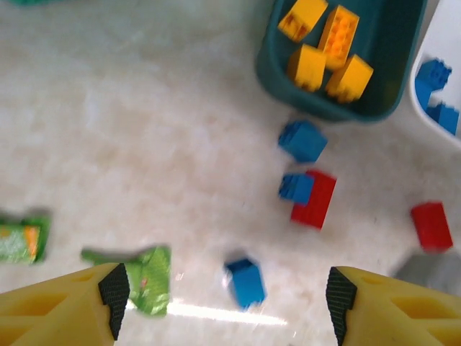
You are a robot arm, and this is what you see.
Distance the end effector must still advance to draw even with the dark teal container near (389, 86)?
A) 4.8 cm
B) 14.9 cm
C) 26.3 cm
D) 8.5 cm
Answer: C
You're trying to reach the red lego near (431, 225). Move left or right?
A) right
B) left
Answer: A
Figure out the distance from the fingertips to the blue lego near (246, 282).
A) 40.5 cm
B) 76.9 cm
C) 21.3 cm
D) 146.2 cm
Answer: C
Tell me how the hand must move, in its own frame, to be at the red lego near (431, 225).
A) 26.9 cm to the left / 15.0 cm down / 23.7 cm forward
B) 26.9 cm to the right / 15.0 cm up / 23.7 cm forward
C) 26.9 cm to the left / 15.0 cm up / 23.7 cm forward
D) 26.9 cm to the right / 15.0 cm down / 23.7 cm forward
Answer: D
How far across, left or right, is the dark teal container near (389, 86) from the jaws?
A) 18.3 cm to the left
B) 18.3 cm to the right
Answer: B
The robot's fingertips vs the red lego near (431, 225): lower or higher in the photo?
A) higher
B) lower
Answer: B
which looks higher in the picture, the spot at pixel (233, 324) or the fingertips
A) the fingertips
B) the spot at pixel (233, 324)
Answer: A
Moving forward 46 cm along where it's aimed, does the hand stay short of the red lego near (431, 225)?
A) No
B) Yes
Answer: A
